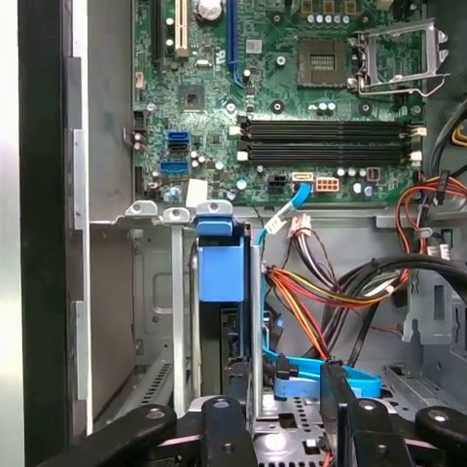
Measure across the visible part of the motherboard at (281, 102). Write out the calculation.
Physical size ~ 25.0 cm
Endpoints: (133, 102), (422, 102)
Size in pixels = 422 - 133 = 289 px
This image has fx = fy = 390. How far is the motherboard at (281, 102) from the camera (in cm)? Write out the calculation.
Depth = focal length * physical size / size in pixels = 390 * 25.0 / 289 = 33.7 cm
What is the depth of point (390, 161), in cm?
32.7
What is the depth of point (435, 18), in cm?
32.5
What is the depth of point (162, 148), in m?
0.328
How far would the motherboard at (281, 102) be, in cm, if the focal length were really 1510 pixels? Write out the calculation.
Depth = focal length * physical size / size in pixels = 1510 * 25.0 / 289 = 130.6 cm
